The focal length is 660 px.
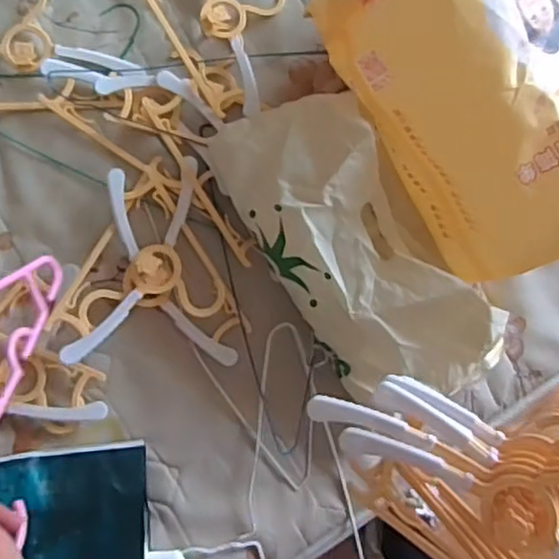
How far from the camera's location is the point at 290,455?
0.816m

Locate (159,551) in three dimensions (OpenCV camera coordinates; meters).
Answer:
(-0.133, 0.301, 0.802)

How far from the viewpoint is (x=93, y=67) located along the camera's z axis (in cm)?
78.4

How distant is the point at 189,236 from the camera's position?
0.793m

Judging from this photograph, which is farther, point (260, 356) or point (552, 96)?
point (260, 356)

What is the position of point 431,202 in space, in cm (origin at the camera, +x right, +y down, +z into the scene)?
(17.9, -9.3, 75.8)

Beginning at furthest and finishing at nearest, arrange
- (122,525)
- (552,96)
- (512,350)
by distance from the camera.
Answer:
(512,350), (122,525), (552,96)

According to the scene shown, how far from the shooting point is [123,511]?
0.760 meters

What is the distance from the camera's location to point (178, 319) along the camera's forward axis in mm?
808

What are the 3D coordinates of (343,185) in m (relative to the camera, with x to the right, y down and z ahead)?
(0.070, -0.104, 0.702)

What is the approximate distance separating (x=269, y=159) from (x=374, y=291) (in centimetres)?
18.7

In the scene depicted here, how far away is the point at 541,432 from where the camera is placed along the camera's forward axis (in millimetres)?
540

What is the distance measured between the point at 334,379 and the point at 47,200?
0.400m

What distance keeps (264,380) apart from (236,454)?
0.094 metres

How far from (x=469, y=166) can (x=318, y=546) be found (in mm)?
488

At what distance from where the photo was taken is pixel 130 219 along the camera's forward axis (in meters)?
0.784

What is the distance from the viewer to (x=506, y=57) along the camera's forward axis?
63.1 cm

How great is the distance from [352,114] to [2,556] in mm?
494

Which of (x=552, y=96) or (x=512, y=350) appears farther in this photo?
(x=512, y=350)

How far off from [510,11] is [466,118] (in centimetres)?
11.7

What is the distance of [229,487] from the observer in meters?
0.821

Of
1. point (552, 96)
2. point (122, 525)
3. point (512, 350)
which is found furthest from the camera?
point (512, 350)
